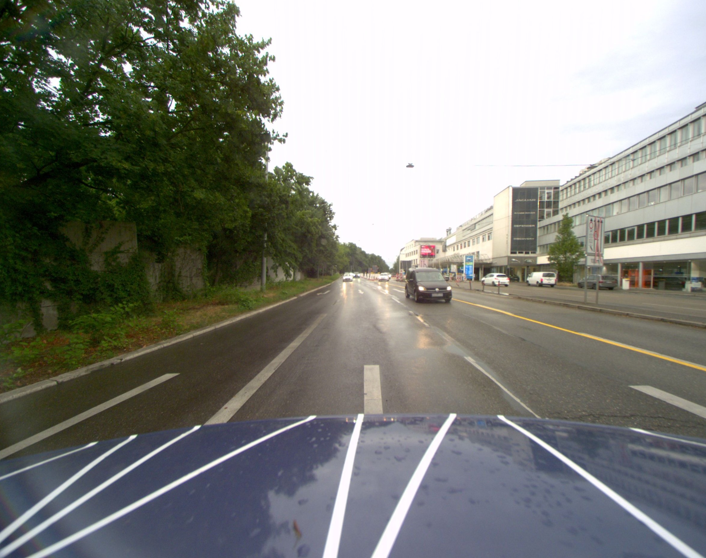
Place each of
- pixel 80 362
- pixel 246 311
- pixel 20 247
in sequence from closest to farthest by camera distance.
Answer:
pixel 80 362, pixel 20 247, pixel 246 311

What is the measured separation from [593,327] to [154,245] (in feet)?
50.7

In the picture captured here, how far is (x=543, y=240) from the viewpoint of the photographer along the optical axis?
5057 centimetres

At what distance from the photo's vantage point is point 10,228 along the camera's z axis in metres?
6.62

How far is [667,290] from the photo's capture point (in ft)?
85.1

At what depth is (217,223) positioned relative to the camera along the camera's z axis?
9027 mm

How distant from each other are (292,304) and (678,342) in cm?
1423

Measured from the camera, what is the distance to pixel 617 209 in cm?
3332

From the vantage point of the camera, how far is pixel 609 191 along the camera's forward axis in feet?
127

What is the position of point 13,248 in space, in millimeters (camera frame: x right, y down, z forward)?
(-7778, -687, 6514)

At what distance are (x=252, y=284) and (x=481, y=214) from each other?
67698mm

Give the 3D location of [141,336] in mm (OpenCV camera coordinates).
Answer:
(-5505, 1499, 7286)

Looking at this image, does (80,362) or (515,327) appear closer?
(80,362)

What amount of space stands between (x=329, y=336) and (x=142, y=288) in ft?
21.5

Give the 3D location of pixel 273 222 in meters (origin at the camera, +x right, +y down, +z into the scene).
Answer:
(-4.55, -3.25, 15.93)

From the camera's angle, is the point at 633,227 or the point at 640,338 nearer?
the point at 640,338

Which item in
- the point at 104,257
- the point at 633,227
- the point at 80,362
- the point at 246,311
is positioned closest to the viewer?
the point at 80,362

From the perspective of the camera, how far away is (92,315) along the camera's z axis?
8.12 meters

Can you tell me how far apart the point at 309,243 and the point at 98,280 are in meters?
22.7

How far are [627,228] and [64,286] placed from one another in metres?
47.1

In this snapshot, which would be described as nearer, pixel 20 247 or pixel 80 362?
pixel 80 362

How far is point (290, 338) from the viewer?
24.6 ft

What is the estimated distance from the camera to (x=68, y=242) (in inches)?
315
